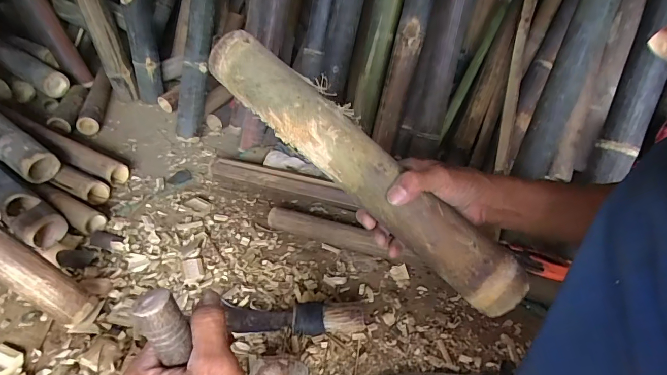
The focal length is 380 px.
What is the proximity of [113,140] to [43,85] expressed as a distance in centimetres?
27.2

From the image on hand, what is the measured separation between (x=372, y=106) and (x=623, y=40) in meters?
0.654

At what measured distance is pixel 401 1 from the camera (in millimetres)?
904

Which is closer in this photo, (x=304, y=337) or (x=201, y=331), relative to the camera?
(x=201, y=331)

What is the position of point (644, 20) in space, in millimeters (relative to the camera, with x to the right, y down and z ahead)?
(787, -423, 962)

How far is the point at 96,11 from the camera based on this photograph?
987mm

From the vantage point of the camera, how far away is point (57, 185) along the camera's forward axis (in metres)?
0.778

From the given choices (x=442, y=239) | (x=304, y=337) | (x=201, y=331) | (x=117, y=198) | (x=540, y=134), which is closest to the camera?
(x=201, y=331)

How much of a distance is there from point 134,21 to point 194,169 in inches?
18.42

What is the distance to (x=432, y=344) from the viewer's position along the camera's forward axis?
0.605 m

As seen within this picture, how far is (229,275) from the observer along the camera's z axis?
2.215ft

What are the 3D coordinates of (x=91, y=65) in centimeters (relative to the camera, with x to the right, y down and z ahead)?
(-78.8, -39.8, 124.0)

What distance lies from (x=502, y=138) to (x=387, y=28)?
0.389 metres

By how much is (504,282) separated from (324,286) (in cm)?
37.0

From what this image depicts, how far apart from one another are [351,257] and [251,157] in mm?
384

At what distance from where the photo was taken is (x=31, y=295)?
53.2 cm

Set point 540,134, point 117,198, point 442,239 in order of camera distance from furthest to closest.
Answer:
point 117,198
point 540,134
point 442,239

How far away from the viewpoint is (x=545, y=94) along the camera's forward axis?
0.713 m

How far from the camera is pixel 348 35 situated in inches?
33.41

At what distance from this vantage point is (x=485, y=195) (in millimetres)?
400

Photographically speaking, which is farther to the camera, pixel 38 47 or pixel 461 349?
pixel 38 47

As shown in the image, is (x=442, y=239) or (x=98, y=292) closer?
(x=442, y=239)

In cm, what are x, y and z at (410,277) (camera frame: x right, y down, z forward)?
(14.3, 16.8, 70.5)
